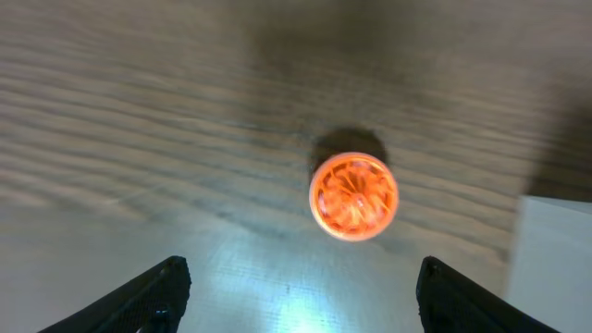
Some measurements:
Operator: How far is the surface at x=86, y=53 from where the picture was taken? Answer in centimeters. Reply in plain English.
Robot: Looking through the camera, the surface at x=86, y=53 is about 18.6 centimeters away.
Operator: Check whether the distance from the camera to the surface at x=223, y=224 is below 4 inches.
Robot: no
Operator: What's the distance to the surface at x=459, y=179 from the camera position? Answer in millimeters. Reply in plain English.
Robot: Measured from the camera, the surface at x=459, y=179 is 199 millimeters away.
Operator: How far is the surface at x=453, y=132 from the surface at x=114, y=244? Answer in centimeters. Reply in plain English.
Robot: The surface at x=453, y=132 and the surface at x=114, y=244 sit about 23.6 centimeters from each other.
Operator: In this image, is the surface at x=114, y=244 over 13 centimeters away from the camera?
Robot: yes
